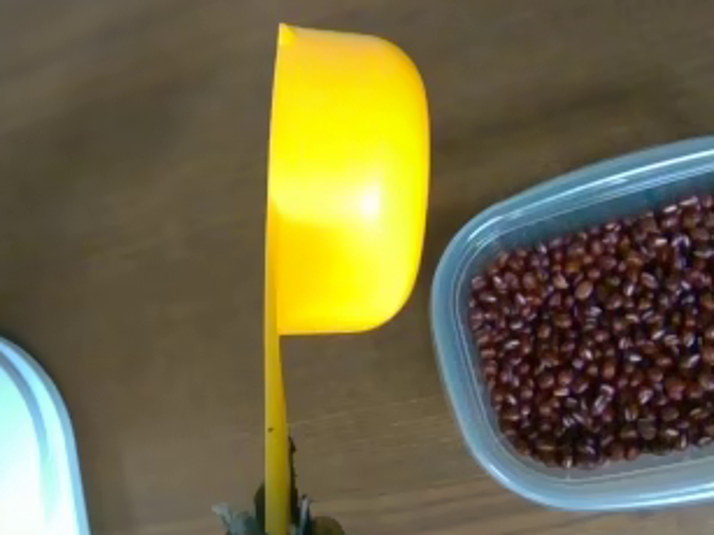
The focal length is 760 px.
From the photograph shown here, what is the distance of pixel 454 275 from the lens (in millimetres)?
290

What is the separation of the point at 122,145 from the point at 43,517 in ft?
0.66

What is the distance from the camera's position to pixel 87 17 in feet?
1.43

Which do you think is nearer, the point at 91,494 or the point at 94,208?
the point at 91,494

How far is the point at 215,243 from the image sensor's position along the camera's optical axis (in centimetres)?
39.2

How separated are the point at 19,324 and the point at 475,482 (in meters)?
0.26

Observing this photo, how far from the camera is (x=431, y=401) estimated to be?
356mm

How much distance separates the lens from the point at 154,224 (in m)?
0.40

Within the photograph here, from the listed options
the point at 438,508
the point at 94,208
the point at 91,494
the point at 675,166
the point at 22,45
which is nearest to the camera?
the point at 675,166

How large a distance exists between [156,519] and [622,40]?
1.068ft

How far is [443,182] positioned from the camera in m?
0.37

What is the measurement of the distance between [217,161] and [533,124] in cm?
16.2

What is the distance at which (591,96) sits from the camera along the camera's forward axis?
14.41 inches

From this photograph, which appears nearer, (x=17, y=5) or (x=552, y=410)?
(x=552, y=410)

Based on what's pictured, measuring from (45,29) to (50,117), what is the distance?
0.06 meters

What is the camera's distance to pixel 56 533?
357 mm

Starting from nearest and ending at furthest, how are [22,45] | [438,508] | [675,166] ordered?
[675,166]
[438,508]
[22,45]

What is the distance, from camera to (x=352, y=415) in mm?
362

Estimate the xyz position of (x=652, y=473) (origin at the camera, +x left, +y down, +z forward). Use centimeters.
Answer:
(-10.2, 7.2, 26.9)

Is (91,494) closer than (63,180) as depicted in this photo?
Yes

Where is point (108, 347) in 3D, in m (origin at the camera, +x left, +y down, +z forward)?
(0.133, 0.043, 0.394)

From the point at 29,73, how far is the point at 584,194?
0.33m

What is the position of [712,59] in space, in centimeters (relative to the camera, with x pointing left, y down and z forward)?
(-16.2, -9.5, 35.8)
